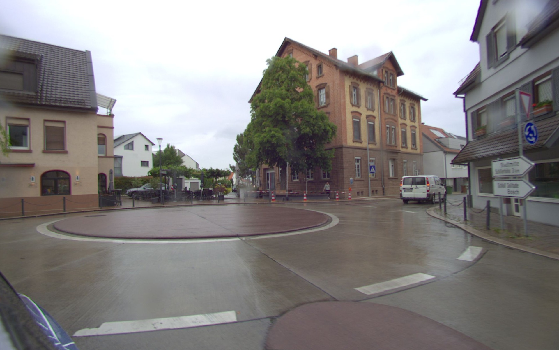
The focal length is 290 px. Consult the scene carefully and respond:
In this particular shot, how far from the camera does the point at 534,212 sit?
9.46 meters

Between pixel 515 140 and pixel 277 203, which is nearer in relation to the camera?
pixel 515 140

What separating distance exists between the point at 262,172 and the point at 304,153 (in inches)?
473

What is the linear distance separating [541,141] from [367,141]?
23.4 meters

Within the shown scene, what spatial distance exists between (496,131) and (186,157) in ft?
206

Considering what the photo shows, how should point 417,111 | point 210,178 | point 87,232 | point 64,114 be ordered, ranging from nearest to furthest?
point 87,232 → point 64,114 → point 210,178 → point 417,111

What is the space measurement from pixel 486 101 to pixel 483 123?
105 centimetres

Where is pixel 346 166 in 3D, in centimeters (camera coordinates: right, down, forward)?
(676, -69, 2772)

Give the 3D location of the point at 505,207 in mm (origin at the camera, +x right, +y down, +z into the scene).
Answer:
(8723, 1241, 11017)

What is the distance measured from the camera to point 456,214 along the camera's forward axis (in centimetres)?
1236

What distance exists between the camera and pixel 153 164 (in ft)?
187

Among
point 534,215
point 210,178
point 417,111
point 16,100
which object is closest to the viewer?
point 534,215

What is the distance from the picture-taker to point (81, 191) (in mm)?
19497

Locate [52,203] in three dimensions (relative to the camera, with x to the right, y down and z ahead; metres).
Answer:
(-14.20, 1.81, 18.50)

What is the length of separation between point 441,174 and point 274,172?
25.7 meters

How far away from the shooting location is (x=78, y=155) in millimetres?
19458

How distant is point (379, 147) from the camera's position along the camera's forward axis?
32080 millimetres

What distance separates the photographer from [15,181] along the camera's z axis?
17.6 meters

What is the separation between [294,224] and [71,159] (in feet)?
55.9

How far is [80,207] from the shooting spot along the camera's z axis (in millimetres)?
19388

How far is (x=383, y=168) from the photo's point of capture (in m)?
29.0

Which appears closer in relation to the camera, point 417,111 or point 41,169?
point 41,169

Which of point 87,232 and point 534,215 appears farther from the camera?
point 534,215
